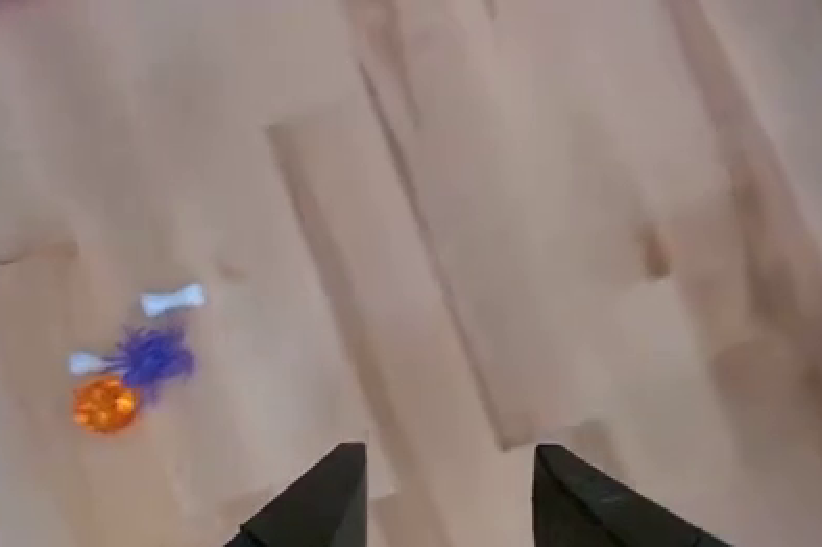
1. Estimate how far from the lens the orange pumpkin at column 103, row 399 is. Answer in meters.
Estimated at 0.270 m.
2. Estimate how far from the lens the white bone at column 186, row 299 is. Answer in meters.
Estimated at 0.271 m.
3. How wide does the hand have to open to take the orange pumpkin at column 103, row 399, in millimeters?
Around 26 mm across.
